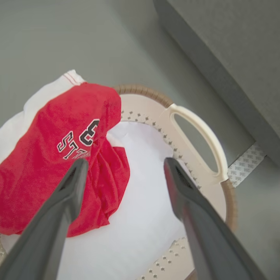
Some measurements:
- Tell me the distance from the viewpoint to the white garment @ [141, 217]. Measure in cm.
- 28.4 centimeters
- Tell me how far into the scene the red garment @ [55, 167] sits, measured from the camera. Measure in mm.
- 212 millimeters
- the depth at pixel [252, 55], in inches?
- 12.3 inches
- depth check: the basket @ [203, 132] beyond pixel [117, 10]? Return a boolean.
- false
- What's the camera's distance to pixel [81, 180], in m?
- 0.089 meters
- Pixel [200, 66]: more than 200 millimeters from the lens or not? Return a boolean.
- true
